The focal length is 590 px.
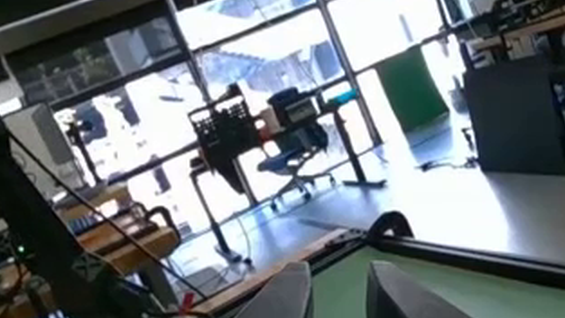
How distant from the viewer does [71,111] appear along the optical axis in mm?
3866

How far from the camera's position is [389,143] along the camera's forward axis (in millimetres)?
4013

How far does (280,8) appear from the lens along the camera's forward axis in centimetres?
418.2

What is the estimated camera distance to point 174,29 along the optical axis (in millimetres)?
3999

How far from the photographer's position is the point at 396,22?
431.6 centimetres

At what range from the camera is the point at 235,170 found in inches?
141.53

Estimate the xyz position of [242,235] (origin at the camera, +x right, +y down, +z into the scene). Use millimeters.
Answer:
(-267, 522, 3964)

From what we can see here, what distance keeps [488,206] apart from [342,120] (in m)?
1.246

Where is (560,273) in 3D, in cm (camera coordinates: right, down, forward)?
(26.8, 11.0, 55.0)

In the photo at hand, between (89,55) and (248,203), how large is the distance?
1.420 meters

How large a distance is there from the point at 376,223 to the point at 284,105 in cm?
278.9

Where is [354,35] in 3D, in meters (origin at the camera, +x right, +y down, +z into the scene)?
(0.522, -0.886, 4.261)

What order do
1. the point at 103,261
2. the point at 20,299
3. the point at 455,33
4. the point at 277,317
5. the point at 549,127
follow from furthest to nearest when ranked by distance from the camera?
the point at 455,33 → the point at 549,127 → the point at 20,299 → the point at 103,261 → the point at 277,317

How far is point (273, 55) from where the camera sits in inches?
164.55

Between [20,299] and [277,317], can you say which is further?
[20,299]

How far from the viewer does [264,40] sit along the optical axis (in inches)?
163.87

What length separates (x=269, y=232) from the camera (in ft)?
12.521

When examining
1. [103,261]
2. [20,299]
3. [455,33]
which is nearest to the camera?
[103,261]

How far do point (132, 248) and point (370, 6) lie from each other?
3.081 m

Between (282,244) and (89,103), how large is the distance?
159.0 cm

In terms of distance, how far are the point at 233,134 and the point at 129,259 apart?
6.325 feet

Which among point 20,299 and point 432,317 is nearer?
point 432,317

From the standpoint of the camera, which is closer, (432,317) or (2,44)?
(432,317)
